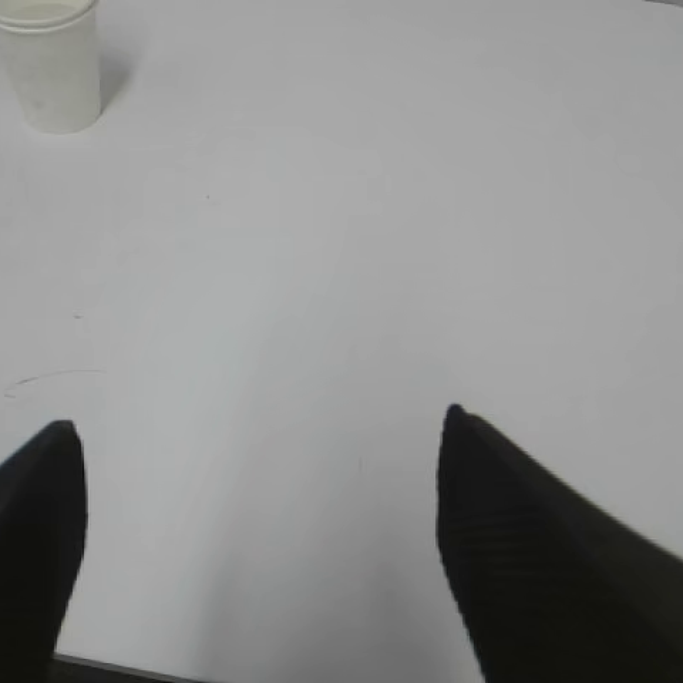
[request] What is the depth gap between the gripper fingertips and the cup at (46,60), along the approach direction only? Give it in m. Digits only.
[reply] 0.361
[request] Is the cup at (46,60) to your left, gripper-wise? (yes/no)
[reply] Yes
